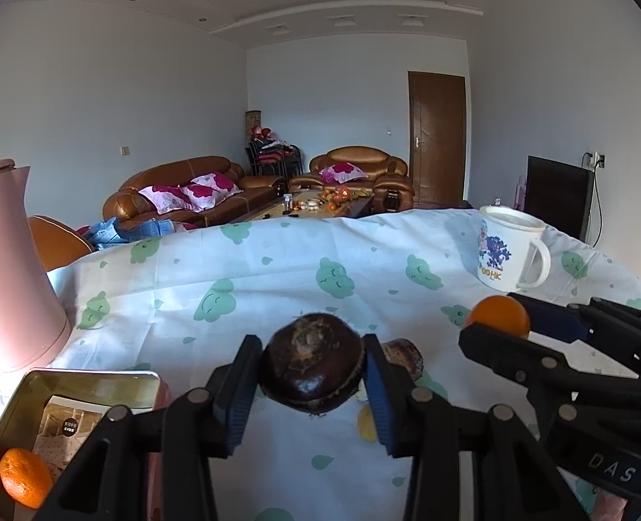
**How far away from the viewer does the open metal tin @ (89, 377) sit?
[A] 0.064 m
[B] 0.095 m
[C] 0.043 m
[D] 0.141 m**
[D] 0.141 m

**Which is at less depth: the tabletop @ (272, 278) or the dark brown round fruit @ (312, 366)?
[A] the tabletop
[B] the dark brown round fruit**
[B] the dark brown round fruit

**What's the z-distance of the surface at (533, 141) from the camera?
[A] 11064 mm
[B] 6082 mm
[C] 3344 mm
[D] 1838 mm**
[D] 1838 mm

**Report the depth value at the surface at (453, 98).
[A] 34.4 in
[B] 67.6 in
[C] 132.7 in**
[C] 132.7 in

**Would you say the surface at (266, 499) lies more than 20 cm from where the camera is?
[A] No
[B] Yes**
[A] No

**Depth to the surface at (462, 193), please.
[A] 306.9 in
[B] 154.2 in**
[B] 154.2 in

